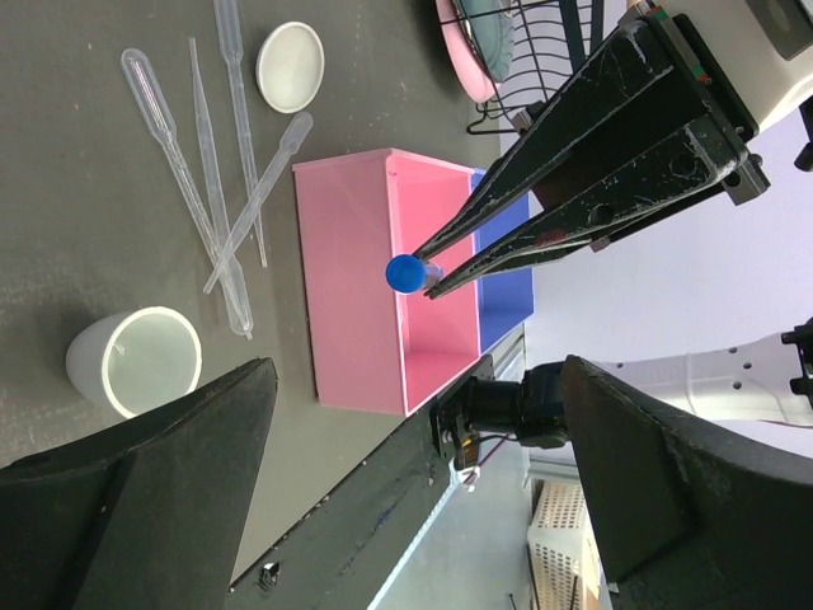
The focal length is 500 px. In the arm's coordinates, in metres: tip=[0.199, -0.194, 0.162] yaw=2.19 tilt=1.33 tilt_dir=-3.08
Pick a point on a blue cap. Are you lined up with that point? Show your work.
Blue cap: pixel (404, 270)
Spot straight below the gripper: (126, 365)
Gap right in the picture ≈ 0.009 m
Gap up in the picture ≈ 0.033 m
Picture right, in the arm's axes = (cos(yaw), sin(yaw)) = (cos(2.19), sin(2.19)) = (-0.580, 0.814)
Picture up, in the arm's axes = (-sin(yaw), cos(yaw)) = (-0.814, -0.580)
Move = gap right × picture right + gap up × picture up = 0.009 × (-0.580, 0.814) + 0.033 × (-0.814, -0.580) = (-0.032, -0.012) m
Goal = tip + move = (0.199, -0.194) + (-0.032, -0.012) = (0.167, -0.206) m
Distance to move = √((-0.032)² + (-0.012)²) = 0.034 m
Lined up (within 0.02 m)? 0.034 ≥ 0.02, so no
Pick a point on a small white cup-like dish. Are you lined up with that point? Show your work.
Small white cup-like dish: pixel (131, 362)
Spot straight below the gripper: (126, 365)
Gap right in the picture ≈ 0.003 m
Gap up in the picture ≈ 0.002 m
Picture right, in the arm's axes = (cos(yaw), sin(yaw)) = (cos(2.19), sin(2.19)) = (-0.580, 0.814)
Picture up, in the arm's axes = (-sin(yaw), cos(yaw)) = (-0.814, -0.580)
Move = gap right × picture right + gap up × picture up = 0.003 × (-0.580, 0.814) + 0.002 × (-0.814, -0.580) = (-0.003, 0.001) m
Goal = tip + move = (0.199, -0.194) + (-0.003, 0.001) = (0.196, -0.193) m
Distance to move = √((-0.003)² + 0.001²) = 0.003 m
Lined up (within 0.02 m)? 0.003 < 0.02, so yes
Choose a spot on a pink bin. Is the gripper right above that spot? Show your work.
Pink bin: pixel (388, 348)
Spot straight below the gripper: (126, 365)
Gap right in the picture ≈ 0.141 m
Gap up in the picture ≈ 0.009 m
Picture right, in the arm's axes = (cos(yaw), sin(yaw)) = (cos(2.19), sin(2.19)) = (-0.580, 0.814)
Picture up, in the arm's axes = (-sin(yaw), cos(yaw)) = (-0.814, -0.580)
Move = gap right × picture right + gap up × picture up = 0.141 × (-0.580, 0.814) + 0.009 × (-0.814, -0.580) = (-0.089, 0.110) m
Goal = tip + move = (0.199, -0.194) + (-0.089, 0.110) = (0.110, -0.084) m
Distance to move = √((-0.089)² + 0.110²) = 0.141 m
Lined up (within 0.02 m)? 0.141 ≥ 0.02, so no
